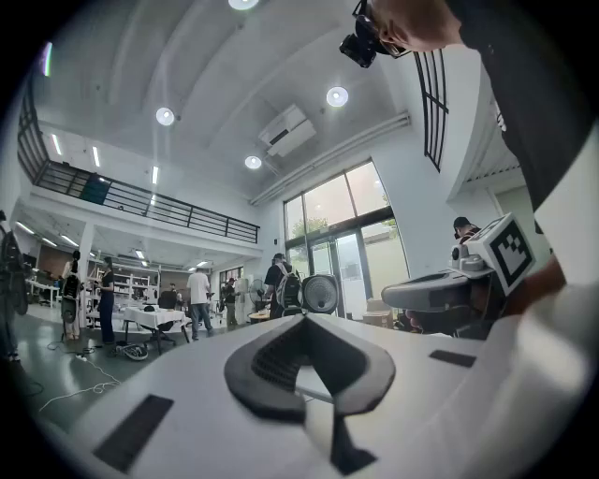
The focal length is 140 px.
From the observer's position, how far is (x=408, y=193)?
103.55 inches

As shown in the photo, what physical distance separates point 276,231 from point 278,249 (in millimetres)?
679

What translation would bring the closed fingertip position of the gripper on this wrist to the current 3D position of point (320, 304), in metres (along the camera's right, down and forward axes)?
(0.113, 0.357, 0.774)

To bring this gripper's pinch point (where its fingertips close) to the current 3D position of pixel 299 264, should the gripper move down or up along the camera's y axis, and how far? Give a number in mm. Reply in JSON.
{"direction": "down", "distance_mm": 647}

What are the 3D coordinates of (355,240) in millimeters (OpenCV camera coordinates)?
(1375, -43, 3542)

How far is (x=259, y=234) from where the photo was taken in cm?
557.2

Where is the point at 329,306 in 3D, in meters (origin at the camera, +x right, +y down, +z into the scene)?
(0.176, 0.407, 0.846)

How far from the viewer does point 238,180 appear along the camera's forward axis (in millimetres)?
5117

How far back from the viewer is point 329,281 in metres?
0.86

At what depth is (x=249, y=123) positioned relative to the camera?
135.71 inches

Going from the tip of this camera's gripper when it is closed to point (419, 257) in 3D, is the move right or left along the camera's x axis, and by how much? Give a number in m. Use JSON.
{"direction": "right", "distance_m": 2.337}

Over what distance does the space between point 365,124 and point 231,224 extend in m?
5.31

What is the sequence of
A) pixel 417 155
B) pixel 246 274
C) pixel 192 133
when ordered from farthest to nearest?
pixel 246 274 > pixel 192 133 > pixel 417 155

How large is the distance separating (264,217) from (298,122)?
3.63 meters

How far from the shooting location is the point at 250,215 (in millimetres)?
5511

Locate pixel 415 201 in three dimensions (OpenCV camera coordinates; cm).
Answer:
(244.4, -89.1, 252.3)

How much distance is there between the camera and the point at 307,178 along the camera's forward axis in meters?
4.47

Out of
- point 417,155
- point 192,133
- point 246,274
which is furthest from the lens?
point 246,274

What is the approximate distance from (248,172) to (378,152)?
4778mm

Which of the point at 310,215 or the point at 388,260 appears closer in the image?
the point at 388,260

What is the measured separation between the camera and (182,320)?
6.071 ft

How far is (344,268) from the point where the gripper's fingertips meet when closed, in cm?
368.2

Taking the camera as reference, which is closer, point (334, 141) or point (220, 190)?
point (334, 141)

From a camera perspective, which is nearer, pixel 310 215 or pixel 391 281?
pixel 391 281

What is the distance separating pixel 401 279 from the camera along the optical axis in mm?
2669

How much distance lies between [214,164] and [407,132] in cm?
626.0

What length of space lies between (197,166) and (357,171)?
208.54 inches
